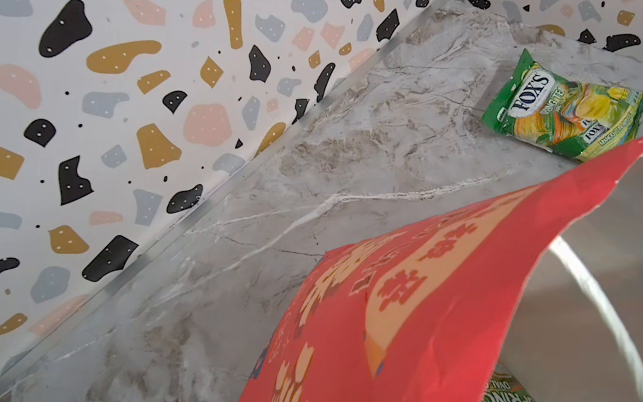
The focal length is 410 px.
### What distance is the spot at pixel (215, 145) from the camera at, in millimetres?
525 mm.

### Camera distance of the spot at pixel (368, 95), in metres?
0.572 m.

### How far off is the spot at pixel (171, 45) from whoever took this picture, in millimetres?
439 mm.

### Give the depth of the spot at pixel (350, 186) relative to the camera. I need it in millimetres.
482 mm.

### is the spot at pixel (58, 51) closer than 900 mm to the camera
Yes.

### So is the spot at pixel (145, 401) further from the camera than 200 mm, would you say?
Yes.

